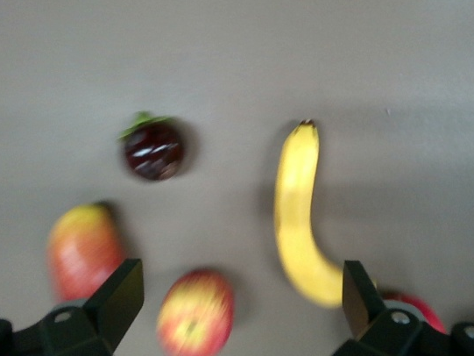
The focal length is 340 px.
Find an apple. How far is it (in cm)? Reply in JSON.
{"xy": [195, 311], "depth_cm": 30.2}
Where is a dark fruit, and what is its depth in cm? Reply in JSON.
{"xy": [153, 147], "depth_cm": 30.5}
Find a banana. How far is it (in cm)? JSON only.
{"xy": [300, 216], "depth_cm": 32.0}
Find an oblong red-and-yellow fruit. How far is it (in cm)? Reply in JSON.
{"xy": [83, 248], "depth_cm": 31.3}
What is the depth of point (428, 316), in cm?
30.8
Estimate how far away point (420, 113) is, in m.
0.345
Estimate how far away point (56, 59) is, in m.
0.345
